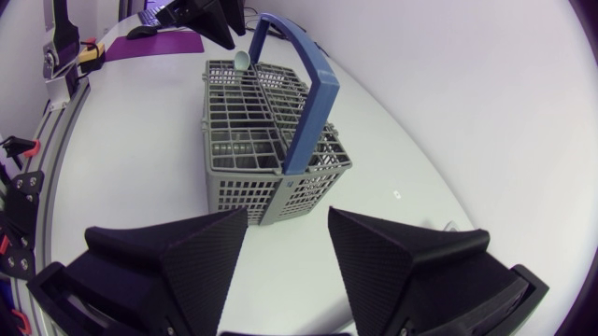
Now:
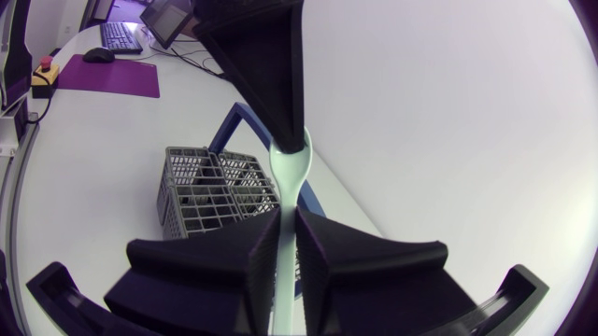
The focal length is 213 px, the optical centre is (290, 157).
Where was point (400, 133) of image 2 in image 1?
[445, 60]
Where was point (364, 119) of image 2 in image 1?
[409, 50]
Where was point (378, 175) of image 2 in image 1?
[430, 106]
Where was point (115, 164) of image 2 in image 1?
[161, 101]
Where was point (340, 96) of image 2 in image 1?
[382, 33]
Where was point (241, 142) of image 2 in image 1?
hidden
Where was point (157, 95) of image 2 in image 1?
[201, 50]
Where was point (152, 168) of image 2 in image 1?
[197, 100]
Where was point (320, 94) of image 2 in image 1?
[362, 35]
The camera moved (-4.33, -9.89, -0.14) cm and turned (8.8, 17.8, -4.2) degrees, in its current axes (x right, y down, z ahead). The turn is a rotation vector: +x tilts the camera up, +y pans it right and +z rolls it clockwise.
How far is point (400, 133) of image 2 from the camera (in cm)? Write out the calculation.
Same point in image 1: (445, 60)
Lens distortion: too large to triangulate
Estimated depth ≈ 61.6 cm
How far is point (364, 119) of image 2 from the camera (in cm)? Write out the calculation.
Same point in image 1: (409, 50)
Lens distortion: too large to triangulate
Estimated depth ≈ 70.2 cm
